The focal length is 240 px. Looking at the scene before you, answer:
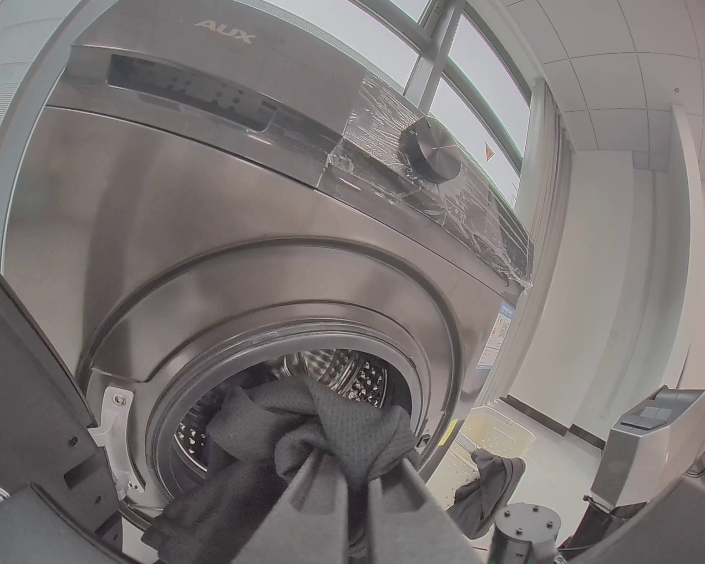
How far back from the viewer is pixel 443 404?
310 millimetres

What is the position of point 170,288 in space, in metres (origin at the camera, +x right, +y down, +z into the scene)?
(-0.119, 0.003, 0.130)

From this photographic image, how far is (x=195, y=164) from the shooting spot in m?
0.118

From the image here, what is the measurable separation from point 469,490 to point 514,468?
0.139 meters

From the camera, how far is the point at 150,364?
5.19 inches

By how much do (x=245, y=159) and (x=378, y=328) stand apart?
177 mm

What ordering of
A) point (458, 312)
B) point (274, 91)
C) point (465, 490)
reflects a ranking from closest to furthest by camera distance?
point (274, 91), point (458, 312), point (465, 490)

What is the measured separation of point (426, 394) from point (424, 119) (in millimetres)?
310

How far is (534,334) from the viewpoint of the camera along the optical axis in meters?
1.907

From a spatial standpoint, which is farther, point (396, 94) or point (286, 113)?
point (396, 94)

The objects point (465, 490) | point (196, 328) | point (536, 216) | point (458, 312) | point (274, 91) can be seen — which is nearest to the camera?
point (274, 91)

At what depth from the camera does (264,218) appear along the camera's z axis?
0.146 metres

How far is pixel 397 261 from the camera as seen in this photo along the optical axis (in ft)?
0.671

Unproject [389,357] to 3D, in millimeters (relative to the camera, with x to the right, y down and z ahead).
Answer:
(37, 75, 226)

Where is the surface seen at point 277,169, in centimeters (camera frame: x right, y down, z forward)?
(-4.8, -7.4, 14.2)

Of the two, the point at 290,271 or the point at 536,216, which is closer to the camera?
the point at 290,271

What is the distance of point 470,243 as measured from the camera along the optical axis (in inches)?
9.47

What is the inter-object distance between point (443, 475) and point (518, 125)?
2.365 meters

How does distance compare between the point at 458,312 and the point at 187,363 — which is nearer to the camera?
the point at 187,363

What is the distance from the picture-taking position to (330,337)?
0.189m

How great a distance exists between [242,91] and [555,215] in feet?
8.089

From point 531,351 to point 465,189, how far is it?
2431mm

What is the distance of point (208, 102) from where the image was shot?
0.366 ft
